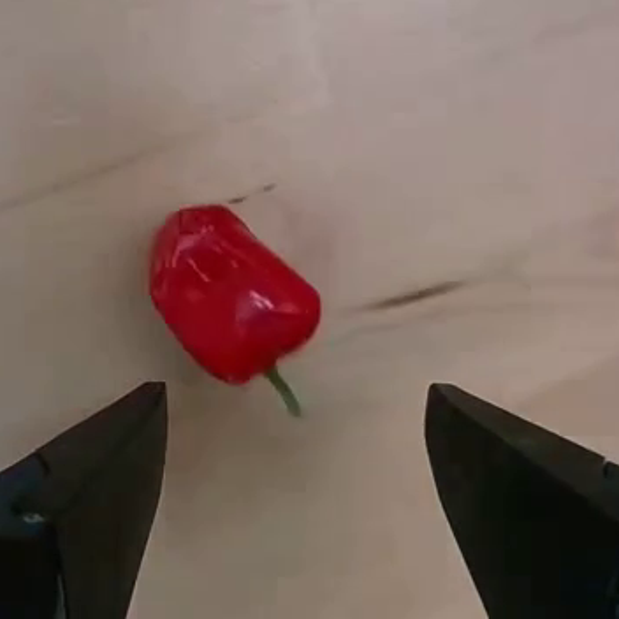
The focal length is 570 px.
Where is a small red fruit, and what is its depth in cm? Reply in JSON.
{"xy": [234, 294], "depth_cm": 10.9}
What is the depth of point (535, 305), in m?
0.156
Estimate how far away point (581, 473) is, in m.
0.069
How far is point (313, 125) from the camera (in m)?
0.127
